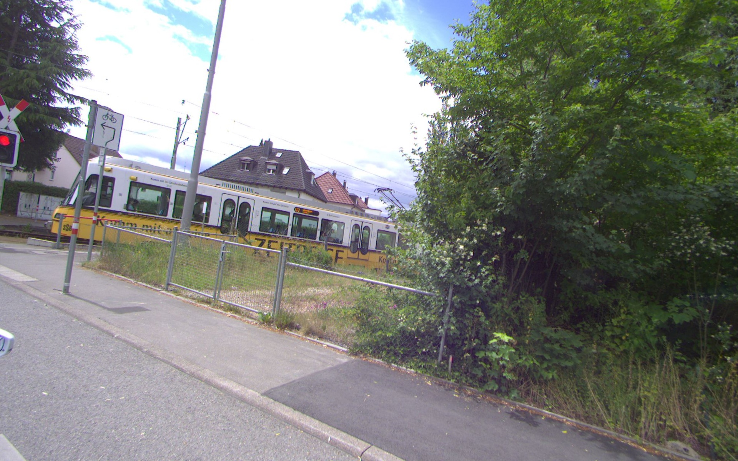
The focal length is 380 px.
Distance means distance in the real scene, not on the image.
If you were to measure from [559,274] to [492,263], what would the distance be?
5.09 feet

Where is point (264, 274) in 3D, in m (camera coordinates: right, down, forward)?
(-3.08, 0.93, 11.02)

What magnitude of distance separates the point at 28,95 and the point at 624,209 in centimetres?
2727

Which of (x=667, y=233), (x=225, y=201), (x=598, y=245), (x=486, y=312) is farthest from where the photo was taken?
(x=225, y=201)

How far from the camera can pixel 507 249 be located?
4.63 meters

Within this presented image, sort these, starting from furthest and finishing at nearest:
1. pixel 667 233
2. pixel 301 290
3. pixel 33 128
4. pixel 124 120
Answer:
pixel 33 128, pixel 301 290, pixel 124 120, pixel 667 233

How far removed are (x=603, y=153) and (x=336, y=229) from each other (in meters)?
20.4

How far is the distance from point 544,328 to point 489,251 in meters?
1.01

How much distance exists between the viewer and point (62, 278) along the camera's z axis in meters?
7.35

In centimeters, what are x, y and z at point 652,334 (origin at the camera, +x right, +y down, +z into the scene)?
(309, 99, 416)

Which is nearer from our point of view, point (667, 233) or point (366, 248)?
point (667, 233)

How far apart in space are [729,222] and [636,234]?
1.53 m

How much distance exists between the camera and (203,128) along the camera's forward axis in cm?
1325

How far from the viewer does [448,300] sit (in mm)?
4410

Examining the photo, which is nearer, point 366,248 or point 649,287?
point 649,287

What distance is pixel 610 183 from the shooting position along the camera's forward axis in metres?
4.61

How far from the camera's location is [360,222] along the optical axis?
22121 millimetres

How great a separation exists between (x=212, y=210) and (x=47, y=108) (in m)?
13.5

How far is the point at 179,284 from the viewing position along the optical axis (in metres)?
7.58

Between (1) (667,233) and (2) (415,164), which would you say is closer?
(2) (415,164)

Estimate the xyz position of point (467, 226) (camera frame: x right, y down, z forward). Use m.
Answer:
(1.19, -0.18, 4.65)

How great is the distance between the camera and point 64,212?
1426cm

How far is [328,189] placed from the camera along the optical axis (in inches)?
2227
